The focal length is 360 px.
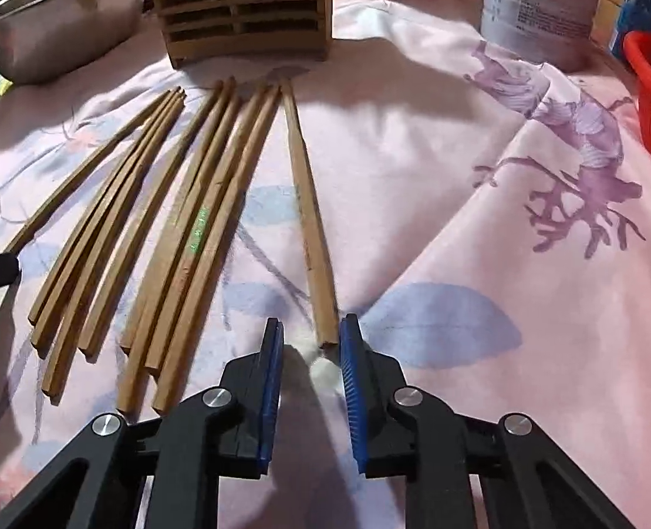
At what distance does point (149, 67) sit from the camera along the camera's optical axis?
10.65 inches

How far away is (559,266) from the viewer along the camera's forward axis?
0.143 m

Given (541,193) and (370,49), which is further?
(370,49)

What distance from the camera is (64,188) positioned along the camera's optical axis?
182 mm

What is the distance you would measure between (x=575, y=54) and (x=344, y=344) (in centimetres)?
36.2

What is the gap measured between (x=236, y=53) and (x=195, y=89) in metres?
0.052

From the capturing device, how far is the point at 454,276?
0.143 meters

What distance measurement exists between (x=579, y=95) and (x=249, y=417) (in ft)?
1.006

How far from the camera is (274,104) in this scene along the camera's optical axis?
0.221 meters

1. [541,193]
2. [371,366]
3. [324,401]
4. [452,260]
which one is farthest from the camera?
[541,193]

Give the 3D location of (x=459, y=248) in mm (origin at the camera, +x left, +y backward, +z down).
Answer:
(-59, -151, -6)

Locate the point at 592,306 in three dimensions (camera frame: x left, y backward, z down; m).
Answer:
(-0.120, -0.129, 0.021)

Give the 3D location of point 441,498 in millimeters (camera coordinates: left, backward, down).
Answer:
(-20, -49, 40)

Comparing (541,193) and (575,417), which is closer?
(575,417)

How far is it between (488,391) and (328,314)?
0.067 meters

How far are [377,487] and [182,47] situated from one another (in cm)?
32.7

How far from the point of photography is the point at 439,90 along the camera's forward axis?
22.7 centimetres

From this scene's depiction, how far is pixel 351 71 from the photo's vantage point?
0.243 metres

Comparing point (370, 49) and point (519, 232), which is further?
point (370, 49)

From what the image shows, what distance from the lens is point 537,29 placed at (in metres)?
0.241

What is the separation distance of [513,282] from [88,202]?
227 millimetres

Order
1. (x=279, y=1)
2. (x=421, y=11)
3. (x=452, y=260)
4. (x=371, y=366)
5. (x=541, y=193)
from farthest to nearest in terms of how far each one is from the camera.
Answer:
(x=421, y=11)
(x=279, y=1)
(x=541, y=193)
(x=452, y=260)
(x=371, y=366)

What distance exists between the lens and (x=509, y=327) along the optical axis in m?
0.129
